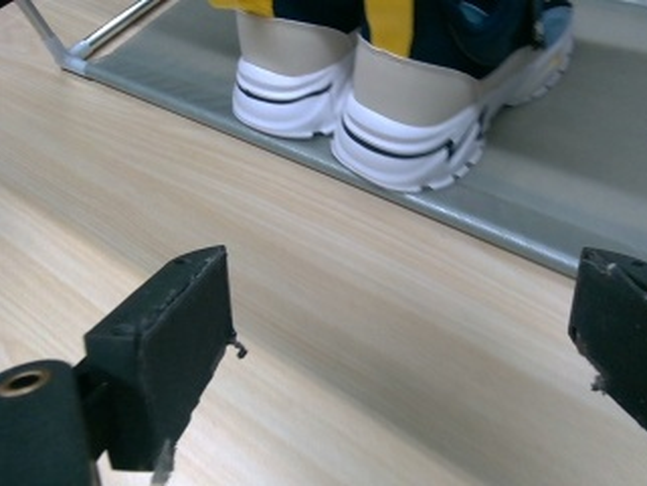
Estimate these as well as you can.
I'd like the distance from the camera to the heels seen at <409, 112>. It's roughly 21.7 centimetres from the lens.
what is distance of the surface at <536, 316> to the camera I'd say 20.4 centimetres.
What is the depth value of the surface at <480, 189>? Depth: 24.2 centimetres.
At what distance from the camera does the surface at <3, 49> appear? It's about 40.4 centimetres away.
